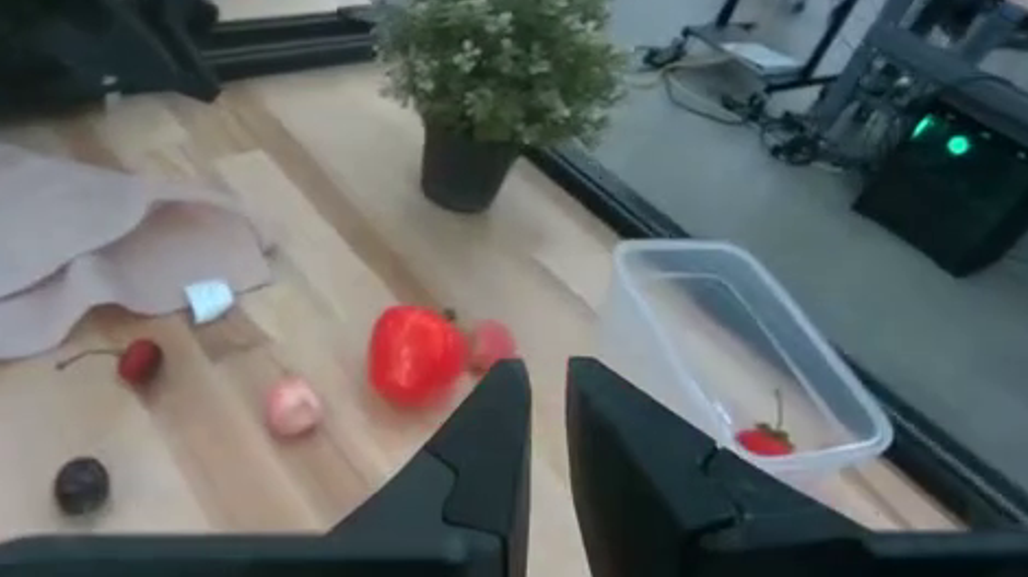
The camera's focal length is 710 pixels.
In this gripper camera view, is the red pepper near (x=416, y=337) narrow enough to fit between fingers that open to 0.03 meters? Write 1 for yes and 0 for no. 0
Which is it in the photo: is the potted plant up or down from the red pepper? up
